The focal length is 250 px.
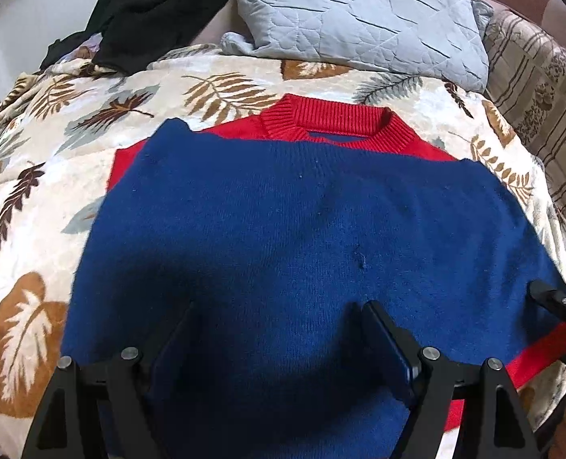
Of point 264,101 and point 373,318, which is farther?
point 264,101

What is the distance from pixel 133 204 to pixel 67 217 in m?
0.091

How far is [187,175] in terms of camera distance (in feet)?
0.519

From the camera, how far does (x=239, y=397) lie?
0.088 meters

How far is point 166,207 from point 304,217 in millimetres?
84

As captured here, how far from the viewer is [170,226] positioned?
0.133m

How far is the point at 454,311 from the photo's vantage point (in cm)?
11.4

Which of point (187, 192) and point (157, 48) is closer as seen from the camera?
point (187, 192)

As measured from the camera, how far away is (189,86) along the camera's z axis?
0.895 ft

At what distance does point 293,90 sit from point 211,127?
0.444ft

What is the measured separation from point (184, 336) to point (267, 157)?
13.7 centimetres

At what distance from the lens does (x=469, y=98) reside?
34.2 cm

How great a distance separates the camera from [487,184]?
196 mm

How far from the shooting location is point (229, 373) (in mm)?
93

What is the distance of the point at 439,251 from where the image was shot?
0.134 metres

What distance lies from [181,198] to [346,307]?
0.116 metres

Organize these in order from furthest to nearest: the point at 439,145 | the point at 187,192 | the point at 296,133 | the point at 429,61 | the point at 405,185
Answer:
the point at 429,61 → the point at 439,145 → the point at 296,133 → the point at 405,185 → the point at 187,192

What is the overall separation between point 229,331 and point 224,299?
0.053ft

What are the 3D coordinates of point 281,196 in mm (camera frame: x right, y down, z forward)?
(-1, -21, 153)

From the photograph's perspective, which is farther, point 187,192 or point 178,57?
point 178,57

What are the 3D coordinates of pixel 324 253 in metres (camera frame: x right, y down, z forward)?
(0.022, 0.013, 0.129)

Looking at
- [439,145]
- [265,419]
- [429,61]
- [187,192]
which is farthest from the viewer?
[429,61]

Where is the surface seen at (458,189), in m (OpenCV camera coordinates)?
(0.159, -0.038, 0.181)
